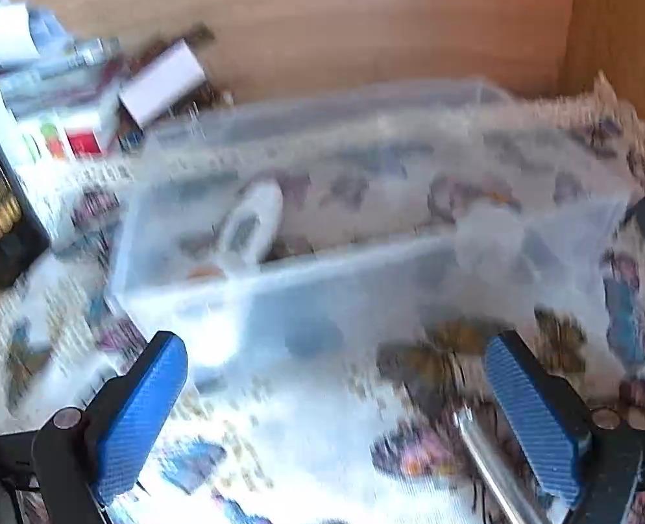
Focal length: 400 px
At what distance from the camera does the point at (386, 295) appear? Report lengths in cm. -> 17.0
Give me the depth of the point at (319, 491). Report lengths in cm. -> 14.9
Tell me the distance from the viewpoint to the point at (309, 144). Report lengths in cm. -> 33.0
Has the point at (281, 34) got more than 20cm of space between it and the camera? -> yes
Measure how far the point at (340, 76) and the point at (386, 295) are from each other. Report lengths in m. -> 0.290
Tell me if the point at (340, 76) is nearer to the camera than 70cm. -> yes
